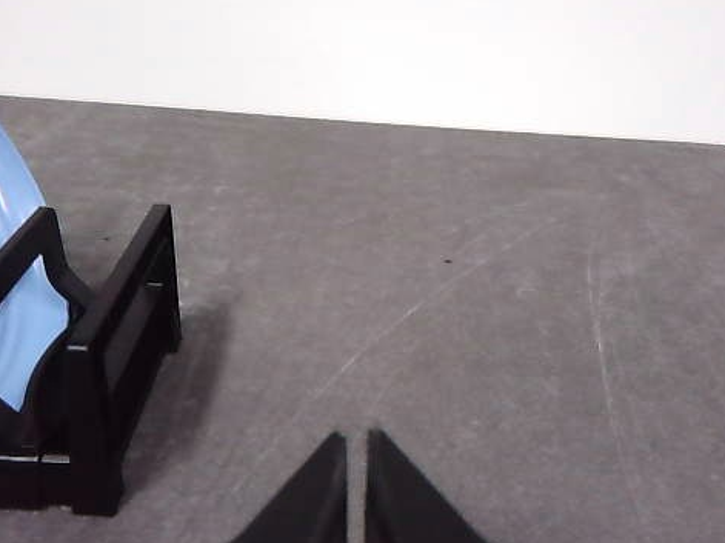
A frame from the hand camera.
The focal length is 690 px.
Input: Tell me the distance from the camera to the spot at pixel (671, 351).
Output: 38.7 cm
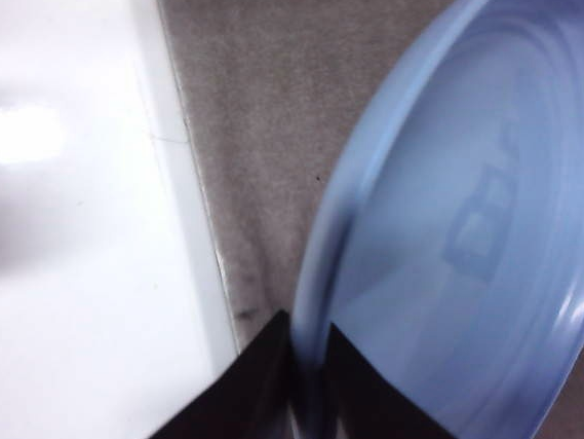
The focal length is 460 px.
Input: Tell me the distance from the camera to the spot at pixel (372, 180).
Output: 10.0 cm
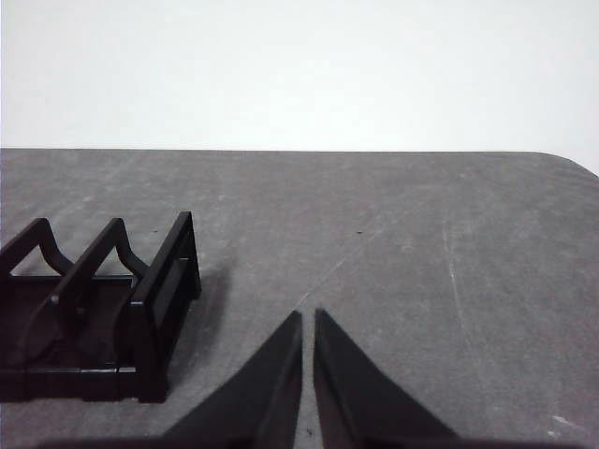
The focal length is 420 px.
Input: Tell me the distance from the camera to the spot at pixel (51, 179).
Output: 59.2 cm
